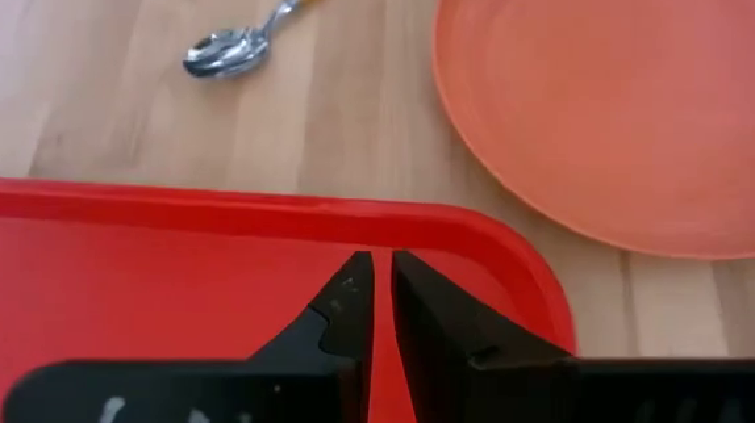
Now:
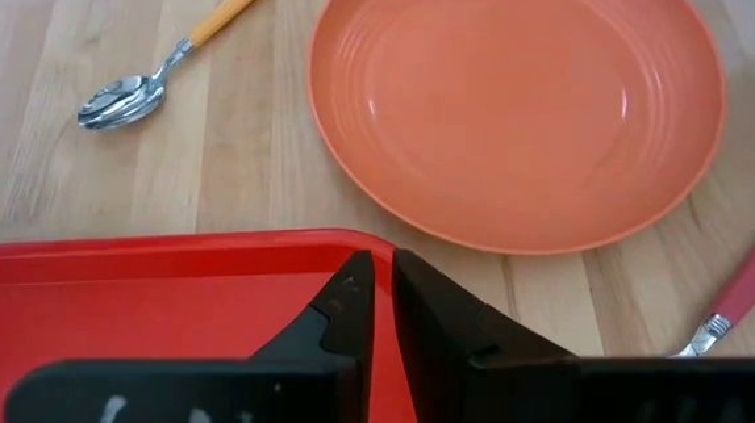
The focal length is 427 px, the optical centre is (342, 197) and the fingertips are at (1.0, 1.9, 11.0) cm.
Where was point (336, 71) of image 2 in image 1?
[455, 43]
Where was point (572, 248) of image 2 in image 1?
[698, 256]
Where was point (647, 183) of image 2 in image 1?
out of view
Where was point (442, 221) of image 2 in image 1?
[559, 205]
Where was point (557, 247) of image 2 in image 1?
[679, 251]
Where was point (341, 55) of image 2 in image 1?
[461, 26]
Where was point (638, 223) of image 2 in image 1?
out of view
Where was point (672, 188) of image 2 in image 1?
out of view
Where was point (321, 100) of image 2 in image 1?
[441, 73]
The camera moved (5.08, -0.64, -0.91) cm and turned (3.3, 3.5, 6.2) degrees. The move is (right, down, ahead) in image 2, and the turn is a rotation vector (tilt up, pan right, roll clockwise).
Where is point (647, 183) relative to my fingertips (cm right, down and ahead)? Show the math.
Match in image 1: out of view, so can't triangulate
Depth ~ 25.0 cm
Right of the camera ~ 18.1 cm
Down from the camera ~ -0.8 cm
From the fingertips = (right, down, depth) - fingertips = (18.1, -0.8, 25.0) - (1.0, 1.9, 11.0) = (17.1, -2.7, 14.0) cm
Between the fingers? no
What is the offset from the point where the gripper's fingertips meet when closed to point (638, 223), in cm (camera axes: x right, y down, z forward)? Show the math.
Match in image 1: out of view, so can't triangulate
Depth ~ 22.9 cm
Right of the camera ~ 16.1 cm
Down from the camera ~ 1.4 cm
From the fingertips = (right, down, depth) - fingertips = (16.1, 1.4, 22.9) - (1.0, 1.9, 11.0) = (15.1, -0.5, 11.9) cm
Between the fingers? no
